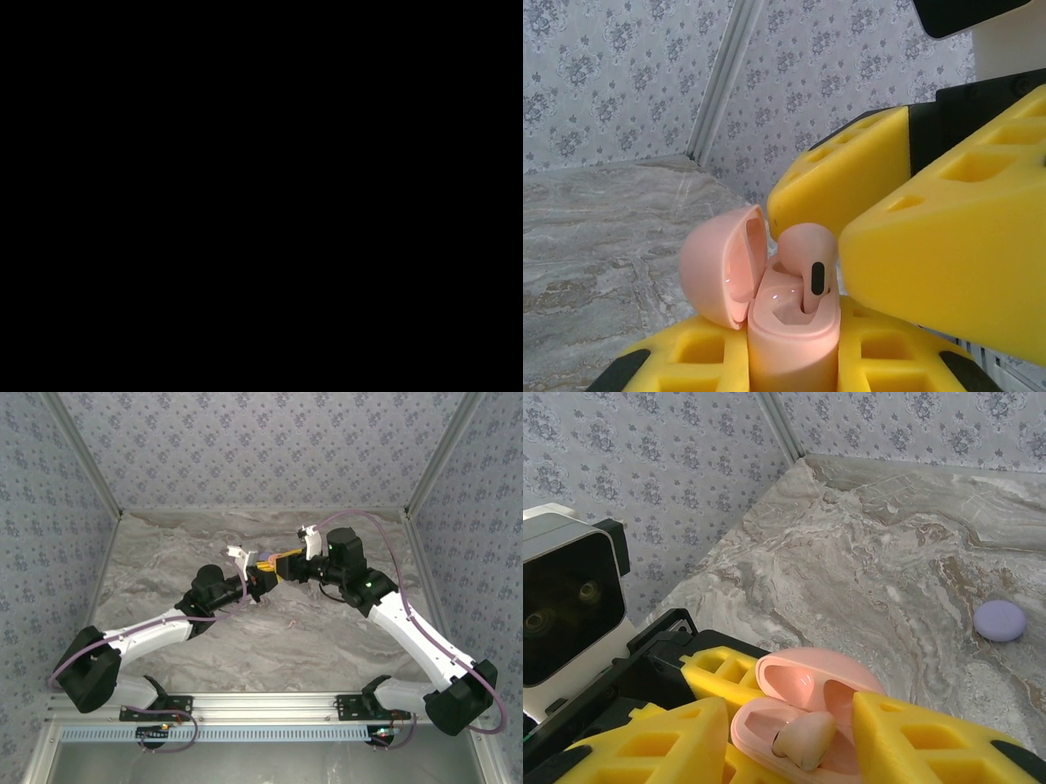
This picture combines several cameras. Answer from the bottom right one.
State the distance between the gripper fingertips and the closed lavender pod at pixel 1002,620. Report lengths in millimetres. 352
